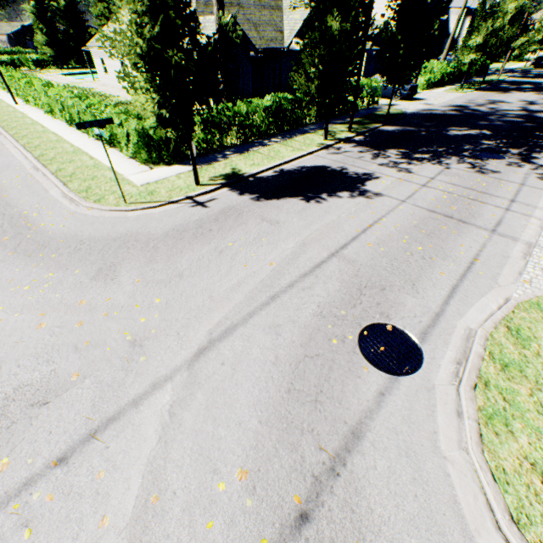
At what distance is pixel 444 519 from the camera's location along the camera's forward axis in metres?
3.20

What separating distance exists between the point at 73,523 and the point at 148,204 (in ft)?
26.3

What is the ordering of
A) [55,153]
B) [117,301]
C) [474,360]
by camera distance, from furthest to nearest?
1. [55,153]
2. [117,301]
3. [474,360]

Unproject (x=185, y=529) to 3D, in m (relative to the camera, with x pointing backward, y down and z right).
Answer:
(-3.14, 2.98, -1.00)

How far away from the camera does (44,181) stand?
1077 centimetres

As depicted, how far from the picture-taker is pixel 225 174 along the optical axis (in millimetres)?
10953

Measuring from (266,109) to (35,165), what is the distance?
11183mm

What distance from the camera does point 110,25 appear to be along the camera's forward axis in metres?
28.5

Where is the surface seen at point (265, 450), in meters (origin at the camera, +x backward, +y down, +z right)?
(-3.73, 2.47, -0.08)

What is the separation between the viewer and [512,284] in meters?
6.20

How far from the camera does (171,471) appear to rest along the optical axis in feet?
11.7

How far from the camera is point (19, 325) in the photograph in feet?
17.6

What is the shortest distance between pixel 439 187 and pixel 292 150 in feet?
22.0

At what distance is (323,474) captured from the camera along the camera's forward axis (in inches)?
139

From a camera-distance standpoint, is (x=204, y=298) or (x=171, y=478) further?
(x=204, y=298)

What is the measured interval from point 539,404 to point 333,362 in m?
3.06

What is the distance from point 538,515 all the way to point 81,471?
5629 mm

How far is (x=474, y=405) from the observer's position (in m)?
4.11

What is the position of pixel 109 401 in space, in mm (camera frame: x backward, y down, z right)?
(-4242, 2035, -2525)

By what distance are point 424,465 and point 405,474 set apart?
0.31m

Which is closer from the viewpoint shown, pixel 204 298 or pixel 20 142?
pixel 204 298

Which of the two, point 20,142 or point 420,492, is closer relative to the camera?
point 420,492

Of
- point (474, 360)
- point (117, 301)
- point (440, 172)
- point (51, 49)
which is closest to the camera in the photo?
point (474, 360)
